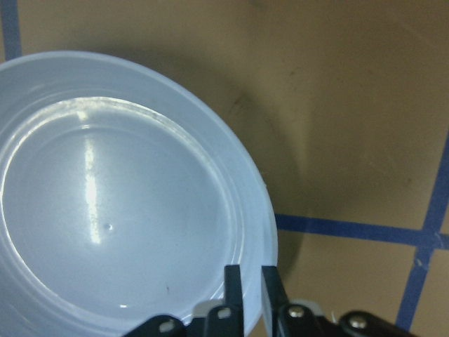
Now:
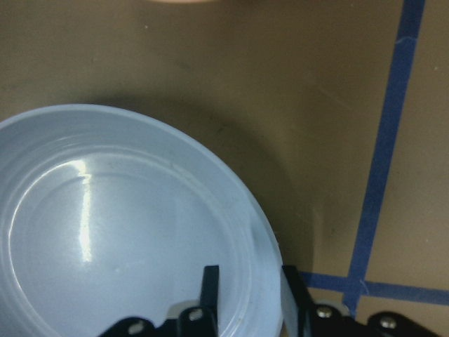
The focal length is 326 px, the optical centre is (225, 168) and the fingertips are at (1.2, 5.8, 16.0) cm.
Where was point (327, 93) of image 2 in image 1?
[413, 29]
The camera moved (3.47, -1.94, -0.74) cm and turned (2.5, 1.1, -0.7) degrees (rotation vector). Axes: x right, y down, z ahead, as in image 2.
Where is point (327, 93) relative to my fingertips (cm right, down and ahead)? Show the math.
Match in image 1: (413, 29)
Lens distortion: small
Corrected for the turn = (413, 29) rotated by (-2.5, -1.1, 0.7) degrees = (403, 49)
Shift in x = 403 - 327 = 76 px
Pixels from centre = 403 - 225 = 178 px
Depth = (focal length * move right - pixels from centre * move ahead) / shift = (326 * 3.47 - 178 * (-0.74)) / 76 = (1131.22 - (-131.72)) / 76 = 1262.94 / 76 = 16.6 cm
Right of the camera = (x - centre x) * depth / focal length = (327 - 225) * 16.6 / 326 = 5.2 cm
Down from the camera = (y - centre y) * depth / focal length = (93 - 168) * 16.6 / 326 = -3.8 cm
From the fingertips = (right, down, depth) - fingertips = (5.2, -3.8, 16.6) - (1.2, 5.8, 16.0) = (4.0, -9.6, 0.6) cm
Between the fingers? no
